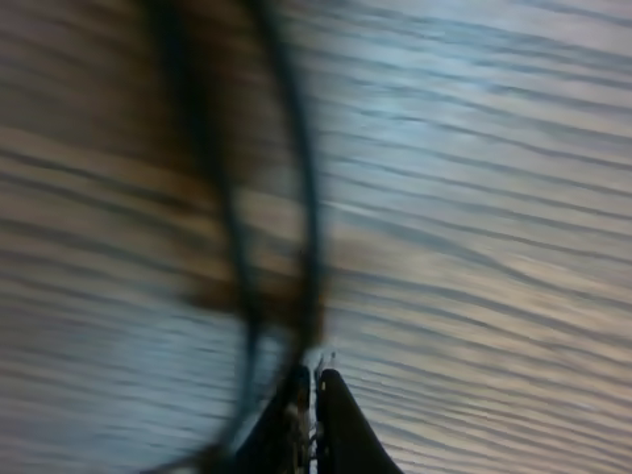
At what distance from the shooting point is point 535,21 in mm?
87

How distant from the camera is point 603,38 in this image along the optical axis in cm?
8.9

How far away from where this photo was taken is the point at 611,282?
11.0 cm

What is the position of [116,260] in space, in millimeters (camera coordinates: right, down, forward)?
(-44, 5, 96)

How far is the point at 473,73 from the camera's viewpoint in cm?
8.9

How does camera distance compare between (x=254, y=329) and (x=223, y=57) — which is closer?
(x=223, y=57)

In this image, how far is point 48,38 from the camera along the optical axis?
8.0cm

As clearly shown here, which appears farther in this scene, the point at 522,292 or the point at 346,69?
the point at 522,292

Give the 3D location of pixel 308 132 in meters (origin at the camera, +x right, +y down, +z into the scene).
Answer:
(-0.001, -0.022, 0.090)

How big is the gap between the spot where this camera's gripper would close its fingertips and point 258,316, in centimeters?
2.2

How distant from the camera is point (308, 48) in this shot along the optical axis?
3.35 inches

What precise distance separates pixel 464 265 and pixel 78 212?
0.291 ft

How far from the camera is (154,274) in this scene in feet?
0.320

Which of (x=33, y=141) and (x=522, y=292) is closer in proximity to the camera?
(x=33, y=141)

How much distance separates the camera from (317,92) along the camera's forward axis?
88 millimetres

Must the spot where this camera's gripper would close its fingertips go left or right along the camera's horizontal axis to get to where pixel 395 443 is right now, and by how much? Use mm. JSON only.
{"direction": "right", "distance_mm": 23}

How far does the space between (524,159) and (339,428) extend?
0.072 m

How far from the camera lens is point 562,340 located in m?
0.114

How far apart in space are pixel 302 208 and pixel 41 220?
56 millimetres

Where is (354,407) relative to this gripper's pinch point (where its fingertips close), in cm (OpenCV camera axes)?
(0.7, -0.5, -2.2)

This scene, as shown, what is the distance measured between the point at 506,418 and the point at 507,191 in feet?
0.221

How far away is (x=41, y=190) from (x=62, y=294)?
24 millimetres

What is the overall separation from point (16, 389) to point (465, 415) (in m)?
0.117

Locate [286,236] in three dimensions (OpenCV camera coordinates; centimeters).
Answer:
(-0.7, 0.0, 9.7)

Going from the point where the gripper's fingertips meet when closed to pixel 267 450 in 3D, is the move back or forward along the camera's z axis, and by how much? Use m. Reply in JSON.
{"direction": "back", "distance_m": 0.036}
